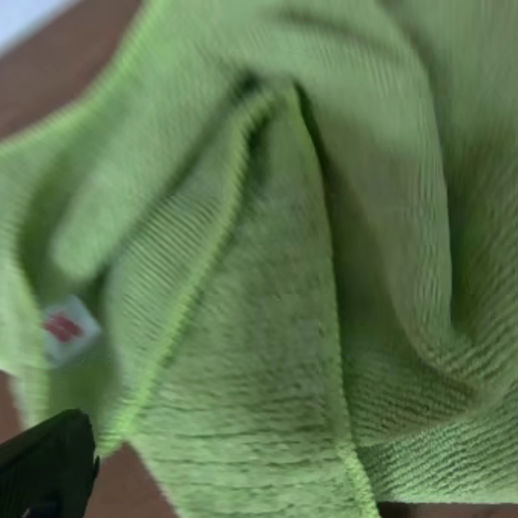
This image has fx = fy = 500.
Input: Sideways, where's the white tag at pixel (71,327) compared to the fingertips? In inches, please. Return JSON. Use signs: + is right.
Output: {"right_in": -3.0}
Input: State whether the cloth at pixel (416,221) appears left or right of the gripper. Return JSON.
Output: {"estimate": "right"}
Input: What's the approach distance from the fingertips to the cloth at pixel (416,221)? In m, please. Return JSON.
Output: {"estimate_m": 0.050}
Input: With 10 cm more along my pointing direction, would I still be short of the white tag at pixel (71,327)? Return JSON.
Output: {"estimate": false}
